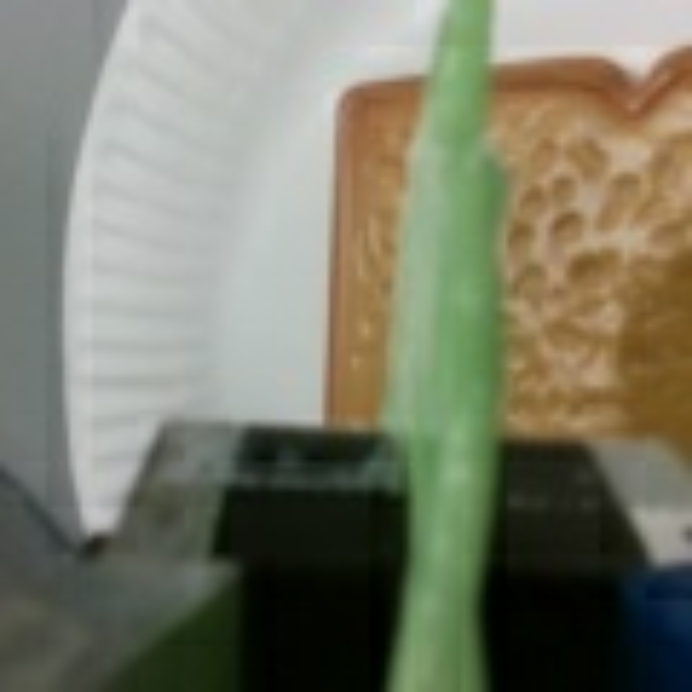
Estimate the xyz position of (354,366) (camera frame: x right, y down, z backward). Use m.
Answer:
(-0.004, -0.001, -0.156)

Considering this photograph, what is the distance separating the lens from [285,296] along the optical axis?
0.613 feet

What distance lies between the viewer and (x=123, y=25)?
0.18 m

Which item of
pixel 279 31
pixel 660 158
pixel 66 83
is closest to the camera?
pixel 660 158

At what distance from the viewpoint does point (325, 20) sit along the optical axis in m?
0.17

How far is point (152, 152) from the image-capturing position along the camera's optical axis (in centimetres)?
18.8

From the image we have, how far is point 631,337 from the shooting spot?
12.5 centimetres

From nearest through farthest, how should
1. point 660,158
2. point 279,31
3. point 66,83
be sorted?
point 660,158
point 279,31
point 66,83

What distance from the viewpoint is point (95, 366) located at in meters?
0.20

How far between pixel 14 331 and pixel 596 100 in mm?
185

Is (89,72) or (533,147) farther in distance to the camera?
(89,72)

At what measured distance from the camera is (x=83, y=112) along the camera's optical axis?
0.761 ft

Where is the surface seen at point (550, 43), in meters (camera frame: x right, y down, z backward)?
(0.029, -0.055, -0.147)

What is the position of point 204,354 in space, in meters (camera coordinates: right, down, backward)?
(-0.038, -0.004, -0.197)

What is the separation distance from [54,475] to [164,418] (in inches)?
2.52

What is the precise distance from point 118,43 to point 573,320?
4.57 inches

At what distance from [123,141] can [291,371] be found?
0.06 m

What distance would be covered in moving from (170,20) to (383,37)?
0.150ft

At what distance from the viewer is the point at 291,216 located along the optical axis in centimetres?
18.4

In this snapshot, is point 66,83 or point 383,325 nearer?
point 383,325

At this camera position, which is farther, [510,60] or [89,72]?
[89,72]

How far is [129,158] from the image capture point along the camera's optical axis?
0.623ft
